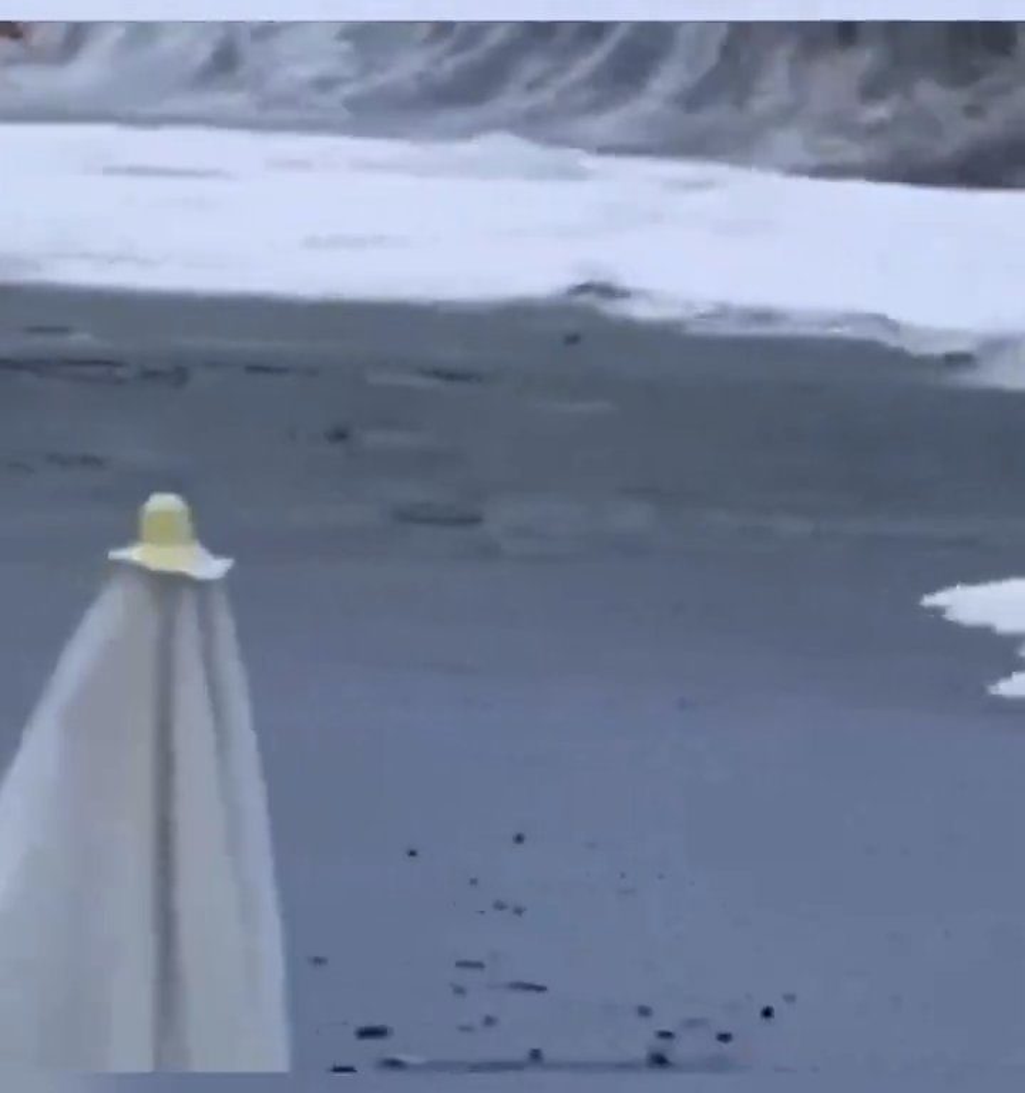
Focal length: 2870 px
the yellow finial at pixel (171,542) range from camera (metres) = 2.55
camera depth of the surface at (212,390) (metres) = 2.64
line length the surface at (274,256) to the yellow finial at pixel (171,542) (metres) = 0.29
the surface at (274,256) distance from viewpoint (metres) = 2.65
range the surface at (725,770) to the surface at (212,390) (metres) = 0.59
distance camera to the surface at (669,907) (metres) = 2.65
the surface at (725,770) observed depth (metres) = 2.66
